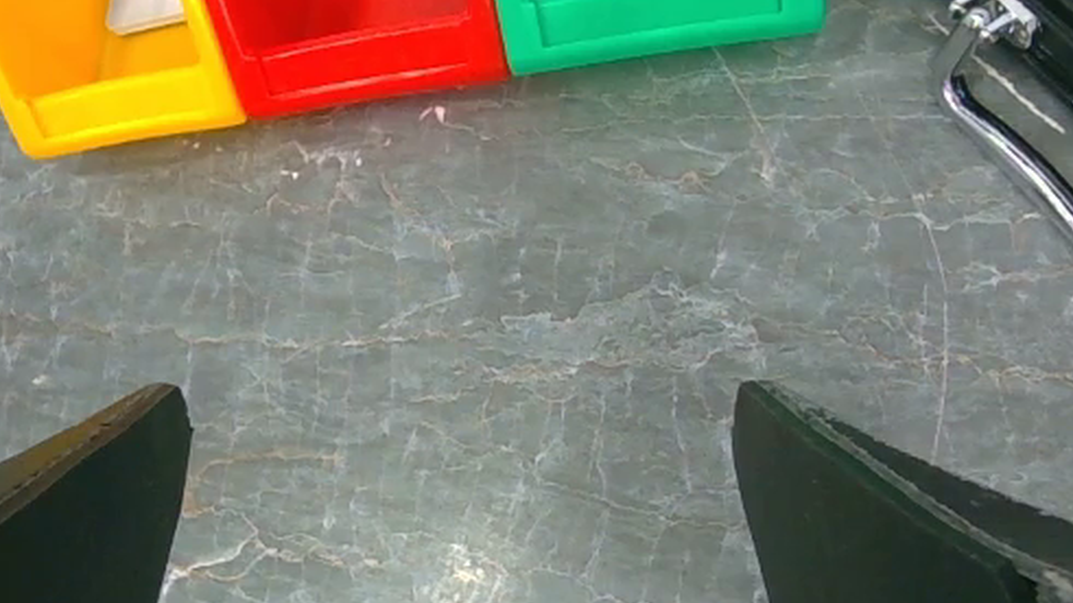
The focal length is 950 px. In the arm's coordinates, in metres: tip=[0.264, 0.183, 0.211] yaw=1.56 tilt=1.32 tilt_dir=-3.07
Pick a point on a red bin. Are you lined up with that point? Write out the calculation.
Red bin: at (398, 49)
Going straight down, the gripper lands at: (642, 571)
Offset right in the image: about -0.076 m
Offset up in the image: about 0.202 m
Image right, in the arm's axes = (cos(yaw), sin(yaw)) = (cos(1.56), sin(1.56)) = (0.011, 1.000)
Image up, in the arm's axes = (-sin(yaw), cos(yaw)) = (-1.000, 0.011)
Move = offset right * image right + offset up * image up = -0.076 * (0.011, 1.000) + 0.202 * (-1.000, 0.011) = (-0.203, -0.074) m
New position = tip + move = (0.264, 0.183) + (-0.203, -0.074) = (0.061, 0.109) m
Distance to move = sqrt((-0.203)^2 + (-0.074)^2) = 0.216 m
Lined up (within 0.02 m)? 0.216 >= 0.02, so no
